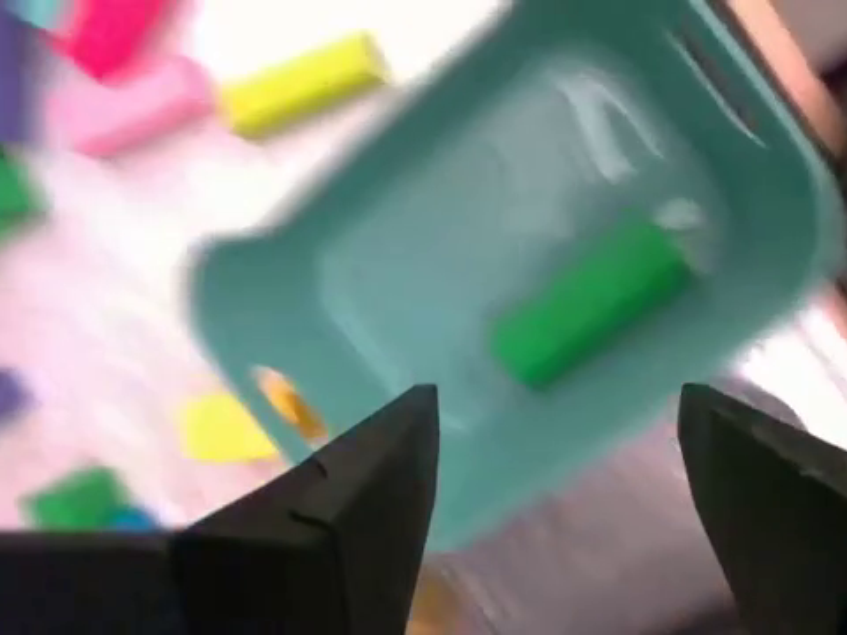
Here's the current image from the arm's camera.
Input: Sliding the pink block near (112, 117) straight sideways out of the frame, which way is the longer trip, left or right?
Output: Right.
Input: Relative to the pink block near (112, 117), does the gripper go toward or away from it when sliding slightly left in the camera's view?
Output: Toward.
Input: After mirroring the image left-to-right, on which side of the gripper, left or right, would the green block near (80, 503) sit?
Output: Right.
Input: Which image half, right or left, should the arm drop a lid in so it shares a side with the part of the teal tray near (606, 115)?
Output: Right.
